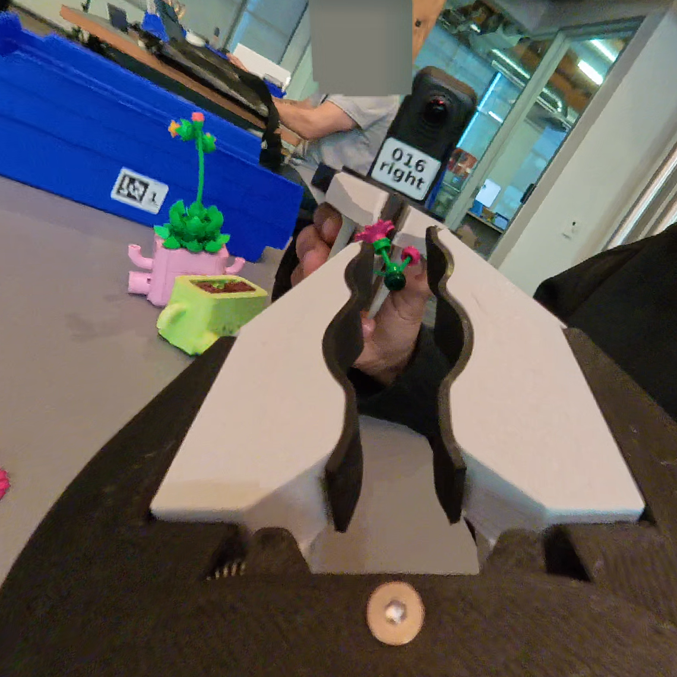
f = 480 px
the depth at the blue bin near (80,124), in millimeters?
It's about 408 mm away.
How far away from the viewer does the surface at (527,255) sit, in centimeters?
Somewhere near 309.7 cm.
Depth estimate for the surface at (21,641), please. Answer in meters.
Somewhere near 0.061 m.
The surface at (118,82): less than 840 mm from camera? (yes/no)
yes
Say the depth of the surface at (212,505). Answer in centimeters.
Looks like 7.0 cm.
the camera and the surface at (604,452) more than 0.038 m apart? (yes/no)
yes
